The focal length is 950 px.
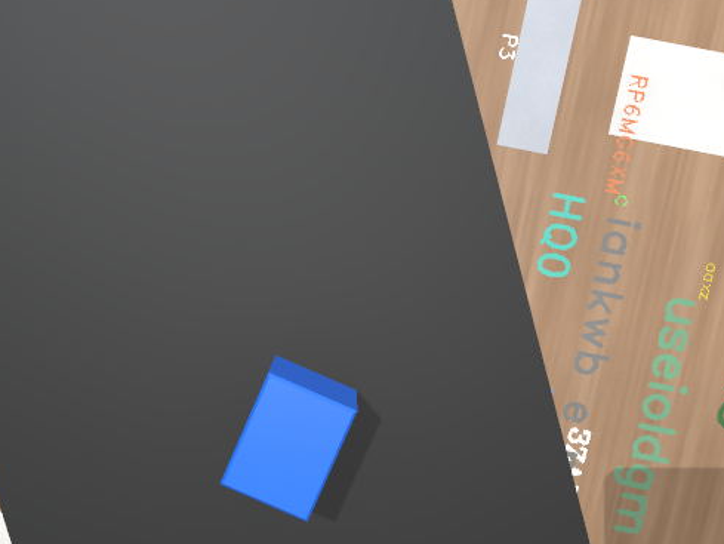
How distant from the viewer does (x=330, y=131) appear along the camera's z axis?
34.1 centimetres

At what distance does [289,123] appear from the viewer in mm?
341

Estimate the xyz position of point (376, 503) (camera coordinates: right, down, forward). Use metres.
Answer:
(0.005, 0.087, 0.356)

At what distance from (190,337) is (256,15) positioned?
0.119 metres

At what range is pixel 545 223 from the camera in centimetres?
34.6

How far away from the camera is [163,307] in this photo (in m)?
0.347

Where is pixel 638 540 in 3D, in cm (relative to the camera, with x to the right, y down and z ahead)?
(10.3, 10.0, 35.9)

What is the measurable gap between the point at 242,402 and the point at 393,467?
62 mm

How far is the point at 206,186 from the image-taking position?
0.343 m

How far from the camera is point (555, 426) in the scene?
354 millimetres

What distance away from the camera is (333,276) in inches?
13.65

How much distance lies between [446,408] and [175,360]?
0.102 m

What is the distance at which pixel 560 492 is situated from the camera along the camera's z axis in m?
0.356
